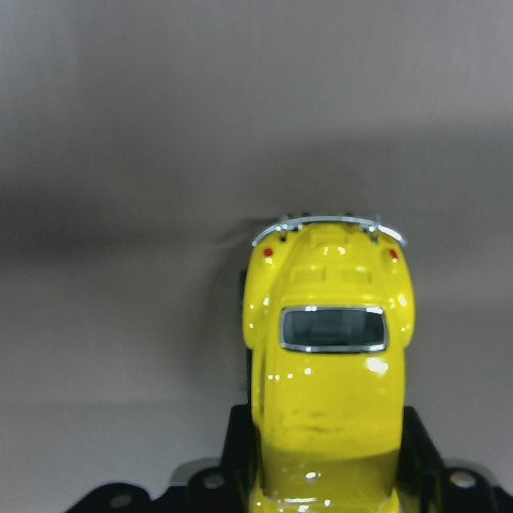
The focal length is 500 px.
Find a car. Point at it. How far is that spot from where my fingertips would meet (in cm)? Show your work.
Where the fingertips would meet: at (321, 436), depth ≈ 16.0 cm
Car: at (328, 304), depth ≈ 12.2 cm
Forward = object depth - fingertip depth = 12.2 - 16.0 = -3.8 cm
Right of the fingertips ≈ -0.1 cm
Down from the fingertips ≈ -4.6 cm
Total distance = √(forward² + right² + down²) = √((-3.8)² + (-0.1)² + (-4.6)²) = 6.0 cm
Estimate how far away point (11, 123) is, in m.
0.133
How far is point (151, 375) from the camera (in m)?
0.160
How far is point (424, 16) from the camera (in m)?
0.127
